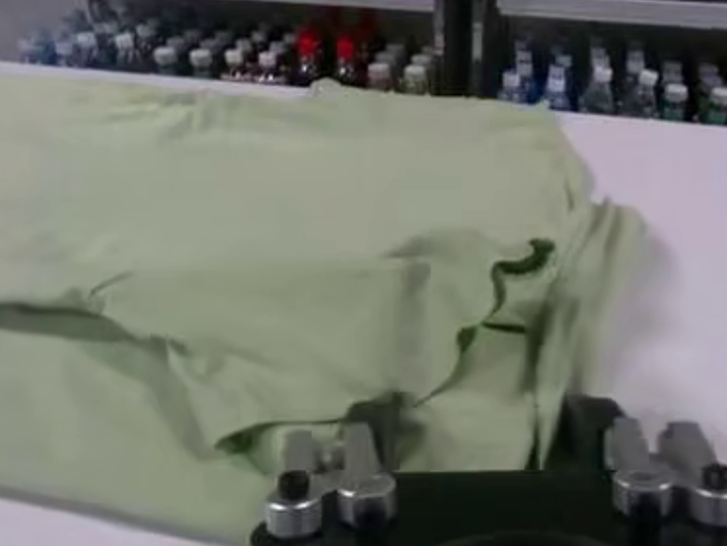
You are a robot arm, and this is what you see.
What depth does the camera see the surface at (x=108, y=2) at?
1537 millimetres
What depth does the camera see the surface at (x=246, y=402) at?
254 millimetres
What depth does the camera see the green fabric @ (x=191, y=240) at?
343 millimetres
What depth does the camera see the surface at (x=671, y=184) at?
365 millimetres
What depth does the camera see the surface at (x=696, y=396) at?
238 millimetres
